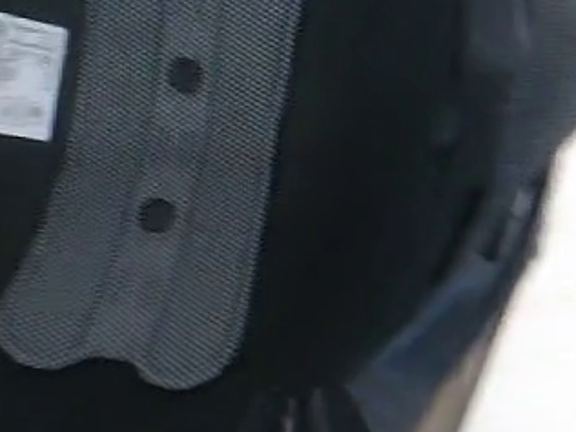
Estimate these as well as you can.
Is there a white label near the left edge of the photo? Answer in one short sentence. Yes, there is a white label near the left edge.
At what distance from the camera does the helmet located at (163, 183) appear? 30.0 centimeters.
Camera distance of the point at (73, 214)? 29.9 centimeters.
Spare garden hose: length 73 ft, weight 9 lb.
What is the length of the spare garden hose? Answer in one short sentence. The spare garden hose is 73 ft long.
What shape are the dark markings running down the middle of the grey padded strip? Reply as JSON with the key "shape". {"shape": "round"}
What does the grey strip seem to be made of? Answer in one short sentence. It seems to be made of mesh fabric.
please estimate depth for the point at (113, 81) 31.0 centimeters.
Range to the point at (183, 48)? 30.9 centimeters.
